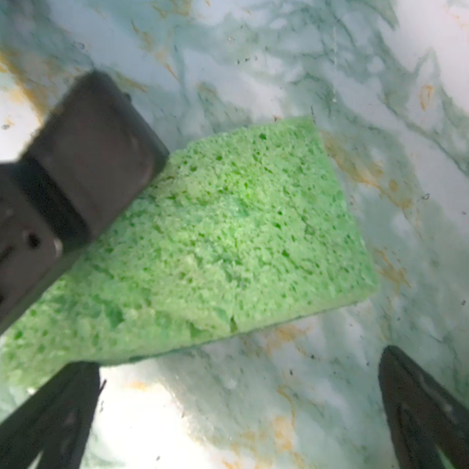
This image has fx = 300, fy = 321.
> From the hand camera, give the green sponge at 204,238's vertical offset from the gripper centerline.
Around 2.7 cm up, I think.
> Where does the green sponge at 204,238 sit, left or right, with respect to the gripper?
Looks like left.
> Along the gripper's pointing direction, how far is the fingertip plane from the green sponge at 204,238?
I'd say 2.8 cm.
